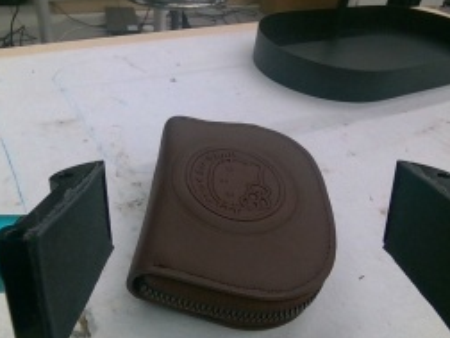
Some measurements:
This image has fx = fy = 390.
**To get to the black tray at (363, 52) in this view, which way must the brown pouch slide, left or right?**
Right

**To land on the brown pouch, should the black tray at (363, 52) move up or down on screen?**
Down

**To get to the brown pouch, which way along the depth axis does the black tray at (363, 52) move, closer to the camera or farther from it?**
Closer

